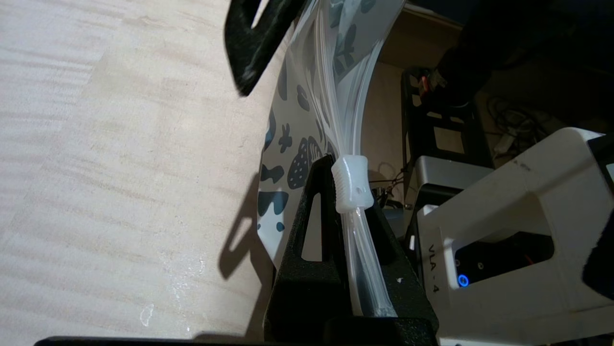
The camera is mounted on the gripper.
[request] What is the true 3D distance from the surface at column 451, row 318 to the surface at column 107, row 173?
A. 813 millimetres
B. 170 millimetres
C. 372 millimetres
D. 1777 millimetres
[reply] C. 372 millimetres
[request] Hey, which is nearer the camera, the surface at column 463, row 176 or the surface at column 46, row 110?
A. the surface at column 463, row 176
B. the surface at column 46, row 110
[reply] B. the surface at column 46, row 110
[request] I need to know which of the surface at column 141, row 119 and the surface at column 189, row 257 is farther from the camera.
A. the surface at column 141, row 119
B. the surface at column 189, row 257
[reply] A. the surface at column 141, row 119
[request] What's the distance from my viewpoint to the surface at column 451, row 318?
A. 2390 millimetres
B. 358 millimetres
C. 1269 millimetres
D. 674 millimetres
[reply] B. 358 millimetres
